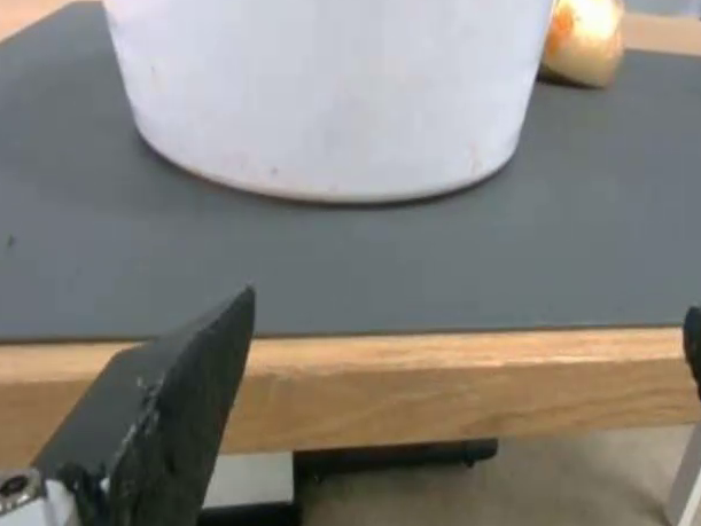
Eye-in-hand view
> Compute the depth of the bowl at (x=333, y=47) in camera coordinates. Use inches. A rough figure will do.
8 inches
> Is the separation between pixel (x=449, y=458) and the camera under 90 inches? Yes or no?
yes
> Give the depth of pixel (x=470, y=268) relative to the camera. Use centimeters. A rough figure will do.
21 centimeters
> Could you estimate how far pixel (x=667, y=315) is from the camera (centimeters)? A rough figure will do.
19 centimeters
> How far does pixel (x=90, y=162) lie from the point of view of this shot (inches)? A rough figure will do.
10 inches
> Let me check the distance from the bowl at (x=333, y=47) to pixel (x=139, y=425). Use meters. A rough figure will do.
0.14 meters
